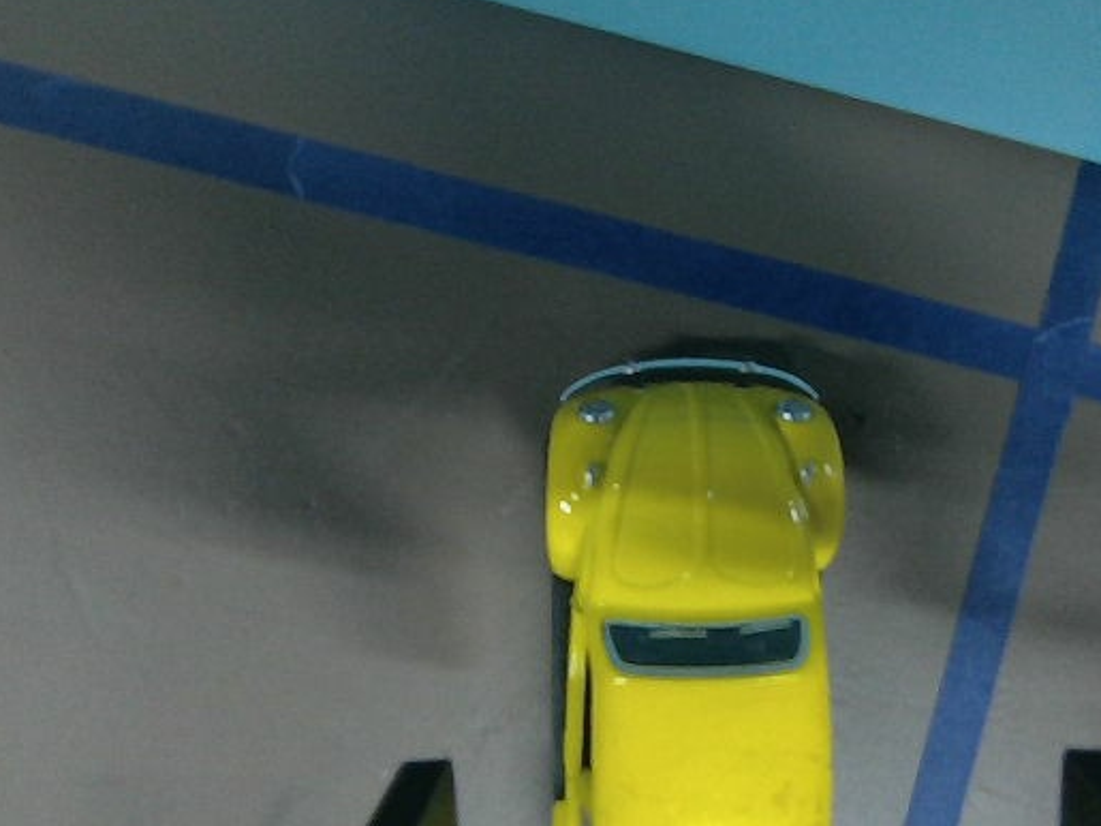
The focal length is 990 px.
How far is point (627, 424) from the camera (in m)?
0.16
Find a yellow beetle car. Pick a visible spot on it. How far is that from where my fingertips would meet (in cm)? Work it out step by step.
Where the fingertips would meet: pixel (753, 782), depth ~ 16.0 cm
Yellow beetle car: pixel (695, 698), depth ~ 14.2 cm
Ahead = object depth - fingertip depth = 14.2 - 16.0 = -1.8 cm
Right of the fingertips ~ -0.9 cm
Down from the fingertips ~ -1.9 cm
Straight-line distance = sqrt(ahead**2 + right**2 + down**2) = sqrt((-1.8)**2 + (-0.9)**2 + (-1.9)**2) = 2.8 cm
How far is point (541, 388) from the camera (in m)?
0.17
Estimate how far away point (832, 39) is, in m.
0.14
